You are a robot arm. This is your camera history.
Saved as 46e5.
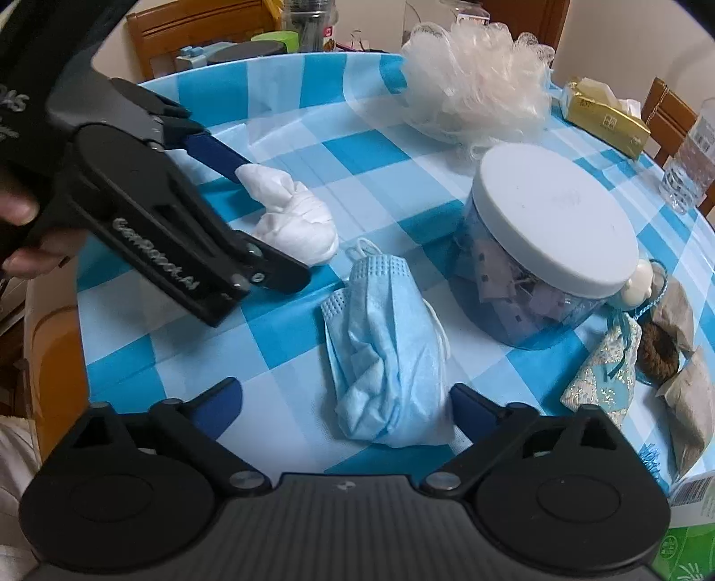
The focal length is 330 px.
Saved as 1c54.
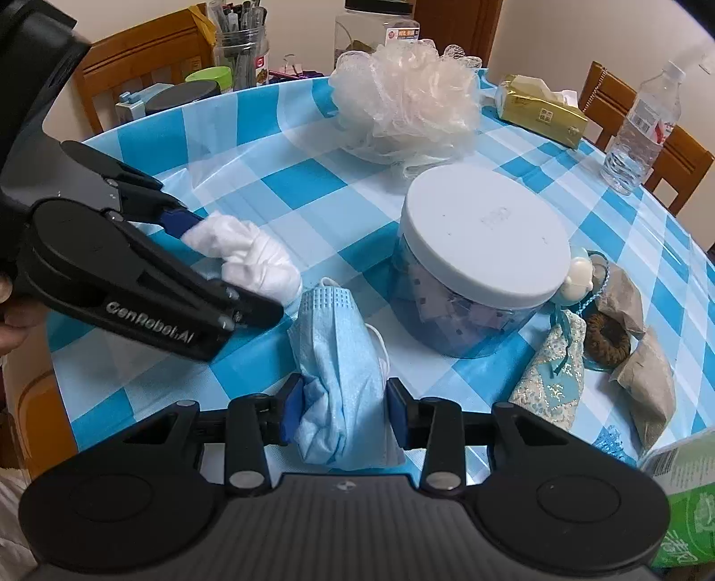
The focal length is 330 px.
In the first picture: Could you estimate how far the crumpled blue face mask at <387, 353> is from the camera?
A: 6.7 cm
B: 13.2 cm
B: 13.2 cm
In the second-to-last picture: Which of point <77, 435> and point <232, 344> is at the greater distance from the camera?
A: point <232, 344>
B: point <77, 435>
A: point <232, 344>
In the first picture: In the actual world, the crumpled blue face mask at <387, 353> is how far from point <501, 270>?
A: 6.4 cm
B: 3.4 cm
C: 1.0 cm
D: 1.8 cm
A: 6.4 cm
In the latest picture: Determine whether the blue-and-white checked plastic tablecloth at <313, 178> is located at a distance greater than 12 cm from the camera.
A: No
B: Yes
B: Yes
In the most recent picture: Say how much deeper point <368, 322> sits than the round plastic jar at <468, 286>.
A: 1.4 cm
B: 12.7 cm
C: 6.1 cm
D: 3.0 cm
C: 6.1 cm
